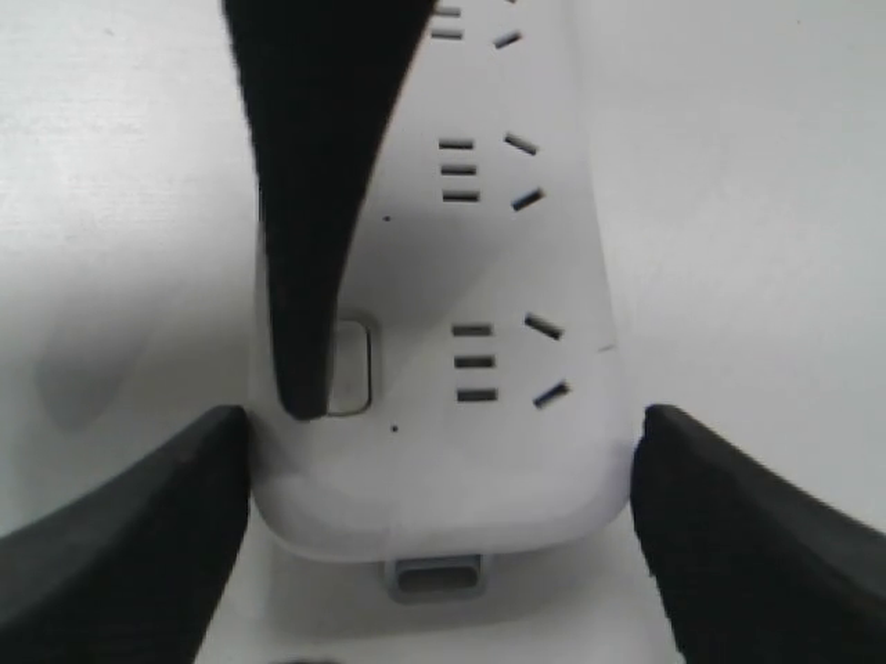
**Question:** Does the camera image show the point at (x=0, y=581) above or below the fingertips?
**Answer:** Below.

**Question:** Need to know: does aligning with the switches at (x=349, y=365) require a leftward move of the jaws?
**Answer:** Yes.

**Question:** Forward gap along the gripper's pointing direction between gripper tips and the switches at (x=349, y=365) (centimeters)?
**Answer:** 1.1 centimeters.

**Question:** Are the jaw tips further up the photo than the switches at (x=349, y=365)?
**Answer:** No.

